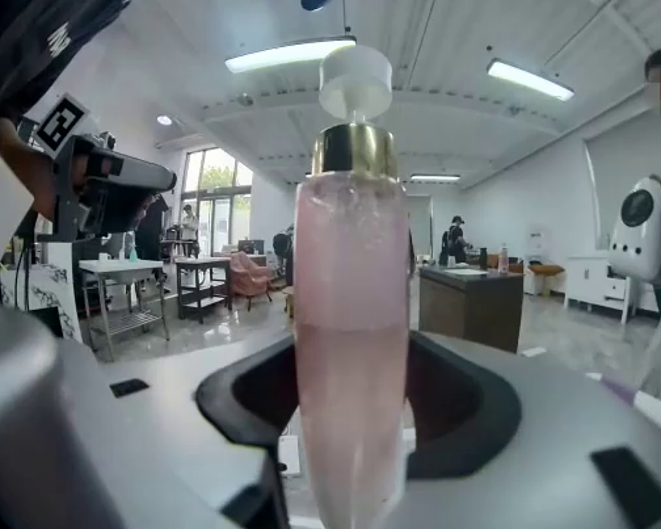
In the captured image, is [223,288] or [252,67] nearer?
[252,67]

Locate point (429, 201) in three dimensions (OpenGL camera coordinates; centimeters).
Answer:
(299.4, 188.1, -534.5)

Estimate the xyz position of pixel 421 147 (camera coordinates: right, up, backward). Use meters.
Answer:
(1.702, 2.203, -3.110)

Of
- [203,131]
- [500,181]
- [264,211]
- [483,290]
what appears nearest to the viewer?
[483,290]

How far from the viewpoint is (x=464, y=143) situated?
2705 mm

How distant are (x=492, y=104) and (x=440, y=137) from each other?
115.2cm

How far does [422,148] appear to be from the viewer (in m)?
3.16

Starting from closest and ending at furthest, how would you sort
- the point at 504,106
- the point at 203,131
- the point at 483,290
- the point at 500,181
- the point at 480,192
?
1. the point at 483,290
2. the point at 504,106
3. the point at 203,131
4. the point at 500,181
5. the point at 480,192

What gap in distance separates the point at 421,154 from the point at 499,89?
6.961 ft

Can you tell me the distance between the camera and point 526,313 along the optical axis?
6.162 feet

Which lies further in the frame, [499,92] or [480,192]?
[480,192]

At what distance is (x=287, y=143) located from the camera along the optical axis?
326.6 centimetres

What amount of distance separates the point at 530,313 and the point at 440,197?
427.0 centimetres

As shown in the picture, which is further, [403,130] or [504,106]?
[403,130]

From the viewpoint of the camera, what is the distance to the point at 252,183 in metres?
6.01

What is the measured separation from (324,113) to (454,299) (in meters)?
2.81

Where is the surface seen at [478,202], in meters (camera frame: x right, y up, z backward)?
(3.813, 1.531, -4.140)

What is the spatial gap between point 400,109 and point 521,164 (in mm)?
2853

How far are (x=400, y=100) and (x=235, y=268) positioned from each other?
3.25m

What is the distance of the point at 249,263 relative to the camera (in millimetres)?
3447

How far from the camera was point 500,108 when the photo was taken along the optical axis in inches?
59.84

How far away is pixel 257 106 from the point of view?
1983 mm

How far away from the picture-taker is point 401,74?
1.46m
